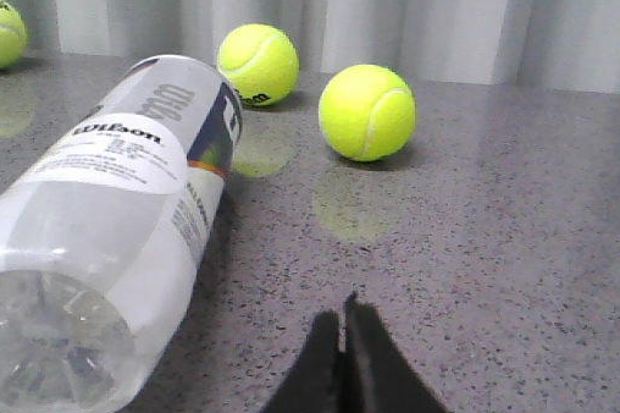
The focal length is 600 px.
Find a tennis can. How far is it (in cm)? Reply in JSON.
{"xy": [109, 227], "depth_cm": 19.1}
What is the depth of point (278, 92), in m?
0.500
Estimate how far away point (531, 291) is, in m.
0.292
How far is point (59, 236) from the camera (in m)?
0.180
